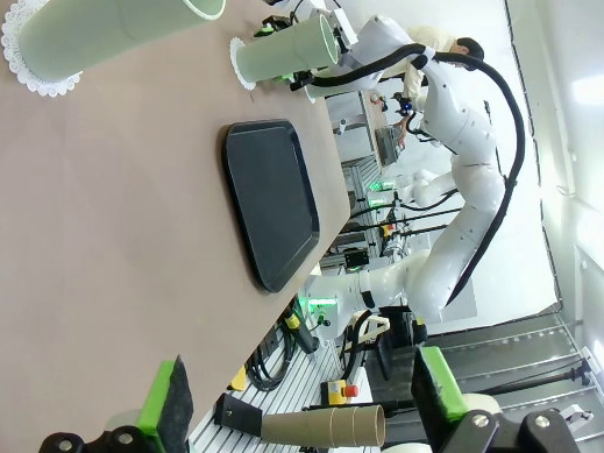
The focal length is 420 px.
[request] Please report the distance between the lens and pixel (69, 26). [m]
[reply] 0.242 metres
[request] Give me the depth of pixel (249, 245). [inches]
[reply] 22.9 inches
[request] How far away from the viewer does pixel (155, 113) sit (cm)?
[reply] 43.8 centimetres
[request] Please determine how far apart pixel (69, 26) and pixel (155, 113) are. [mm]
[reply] 197 millimetres
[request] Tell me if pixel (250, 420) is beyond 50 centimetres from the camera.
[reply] Yes
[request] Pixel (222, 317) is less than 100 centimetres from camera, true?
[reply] Yes
